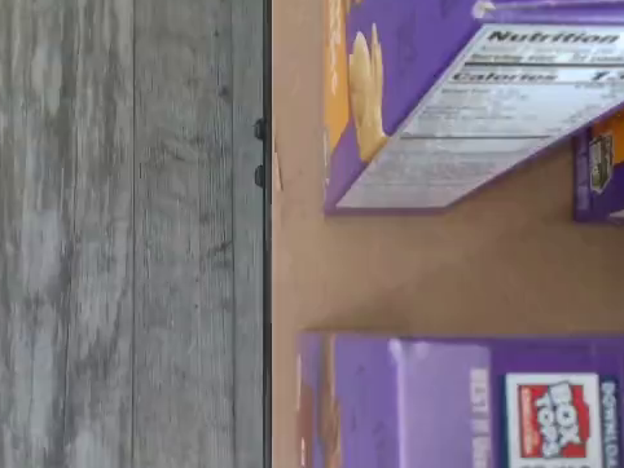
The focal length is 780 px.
Prompt: Range to pixel 144,54? Tell me briefly.
Response: The distance between the lens and pixel 144,54 is 15.0 inches.

Prompt: For this image, determine the depth of pixel 490,136. Tell me briefly.
Response: The camera is separated from pixel 490,136 by 7.2 inches.

Prompt: Is pixel 598,380 more remote from the camera than pixel 163,221?
Response: no

Prompt: How far does pixel 326,295 lie from the point of view of this shot? Tell me briefly.
Response: The photo places pixel 326,295 at a depth of 12.1 inches.

Prompt: How far does the camera sit from pixel 571,170? Tell me briefly.
Response: Pixel 571,170 is at a depth of 12.5 inches.

Prompt: How far away does pixel 407,442 sit from the point where this was shot? Tell me briefly.
Response: Looking through the camera, pixel 407,442 is about 4.4 inches away.

